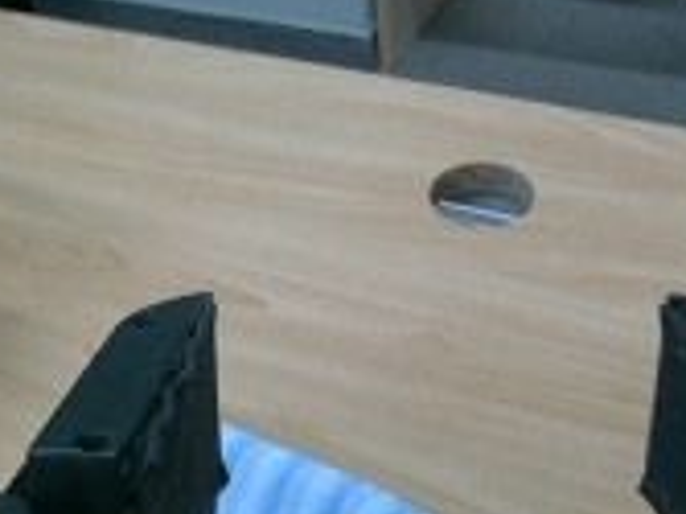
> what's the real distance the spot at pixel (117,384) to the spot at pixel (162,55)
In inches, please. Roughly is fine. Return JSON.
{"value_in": 20}
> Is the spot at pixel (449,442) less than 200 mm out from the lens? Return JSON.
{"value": false}
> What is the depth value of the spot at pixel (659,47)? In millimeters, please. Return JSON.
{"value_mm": 1630}
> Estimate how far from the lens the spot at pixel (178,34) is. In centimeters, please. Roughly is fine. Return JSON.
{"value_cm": 172}
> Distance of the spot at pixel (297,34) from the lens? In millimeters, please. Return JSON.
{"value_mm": 1652}
